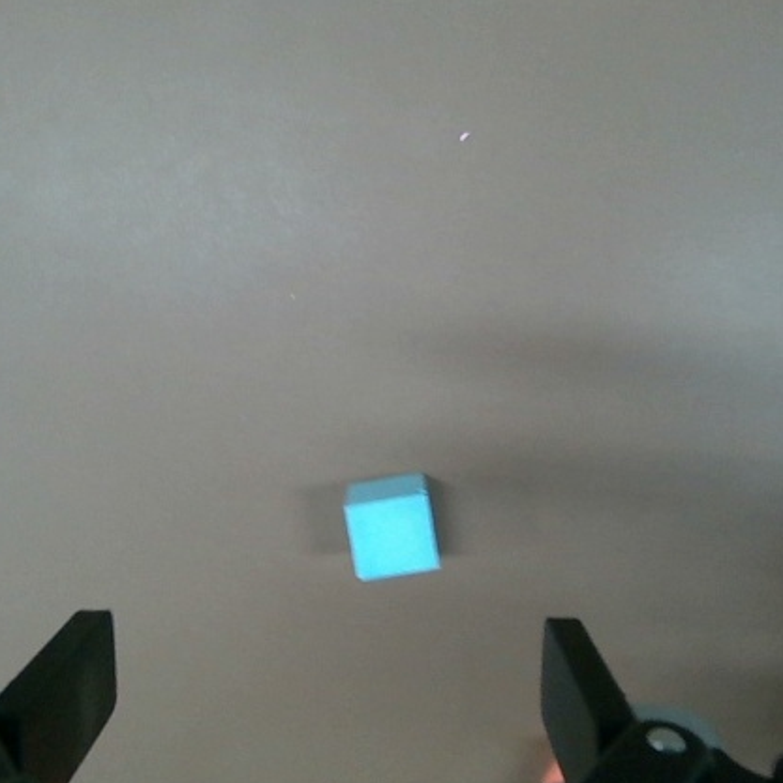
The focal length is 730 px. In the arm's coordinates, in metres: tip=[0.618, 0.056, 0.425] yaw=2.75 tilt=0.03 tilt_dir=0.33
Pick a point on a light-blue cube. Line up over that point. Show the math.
Light-blue cube: at (389, 511)
Going straight down, the gripper lands at: (376, 398)
Offset right in the image ≈ 0.010 m
Offset up in the image ≈ -0.078 m
Image right, in the arm's axes = (cos(yaw), sin(yaw)) = (cos(2.75), sin(2.75)) = (-0.924, 0.382)
Image up, in the arm's axes = (-sin(yaw), cos(yaw)) = (-0.382, -0.924)
Move = offset right · image right + offset up · image up = 0.010 · (-0.924, 0.382) + (-0.078) · (-0.382, -0.924) = (0.021, 0.076) m
Goal = tip + move = (0.618, 0.056) + (0.021, 0.076) = (0.639, 0.132) m
Distance to move = √(0.021² + 0.076²) = 0.079 m
Lined up to begin with (within 0.02 m)? 0.079 ≥ 0.02, so no
